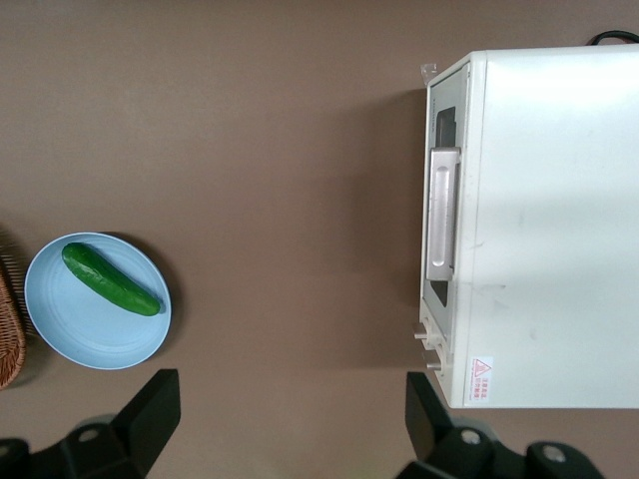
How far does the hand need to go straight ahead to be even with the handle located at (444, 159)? Roughly 22.6 centimeters.
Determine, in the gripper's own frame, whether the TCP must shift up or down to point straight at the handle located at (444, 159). Up.
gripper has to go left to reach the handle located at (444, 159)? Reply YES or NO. NO.
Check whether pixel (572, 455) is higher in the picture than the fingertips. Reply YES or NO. NO.
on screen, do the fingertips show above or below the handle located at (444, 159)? Below.
